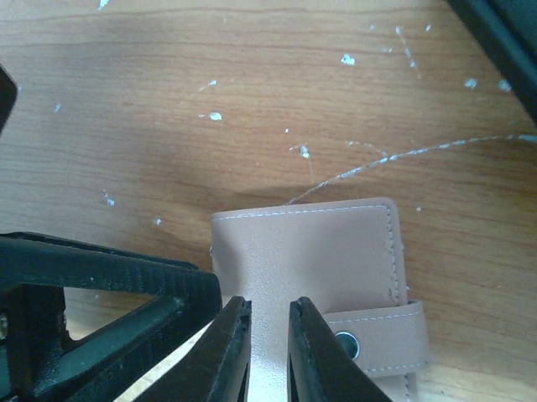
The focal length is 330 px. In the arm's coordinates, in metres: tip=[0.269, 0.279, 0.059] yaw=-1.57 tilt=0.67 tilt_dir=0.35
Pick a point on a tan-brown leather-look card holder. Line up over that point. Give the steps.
Tan-brown leather-look card holder: pixel (331, 253)
Spot straight below the gripper: (294, 296)
Offset right in the image ≈ 0.014 m
Offset up in the image ≈ 0.016 m
Image right, in the arm's axes = (cos(yaw), sin(yaw)) = (cos(-1.57), sin(-1.57)) = (0.001, -1.000)
Image up, in the arm's axes = (-sin(yaw), cos(yaw)) = (1.000, 0.001)
Move = offset right × image right + offset up × image up = 0.014 × (0.001, -1.000) + 0.016 × (1.000, 0.001) = (0.016, -0.014) m
New position = tip + move = (0.269, 0.279) + (0.016, -0.014) = (0.285, 0.265) m
Length of the move = √(0.016² + (-0.014)²) = 0.021 m
Lined up before moving (within 0.02 m)? 0.021 ≥ 0.02, so no
